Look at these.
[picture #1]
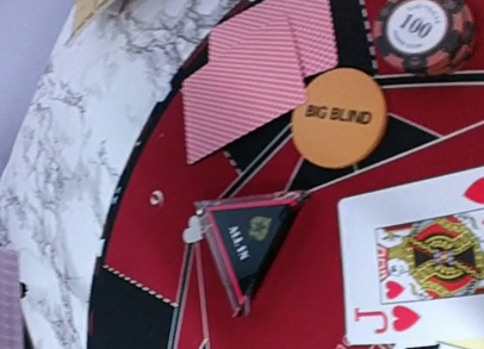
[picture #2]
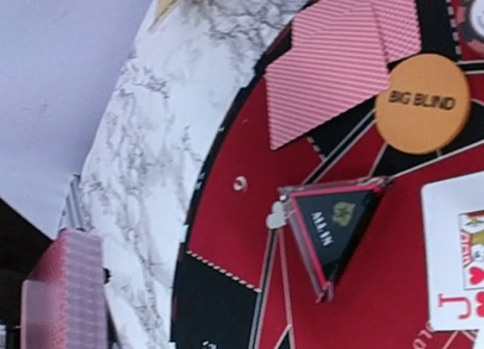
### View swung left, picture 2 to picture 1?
no

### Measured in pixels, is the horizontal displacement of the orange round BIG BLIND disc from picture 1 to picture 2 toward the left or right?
right

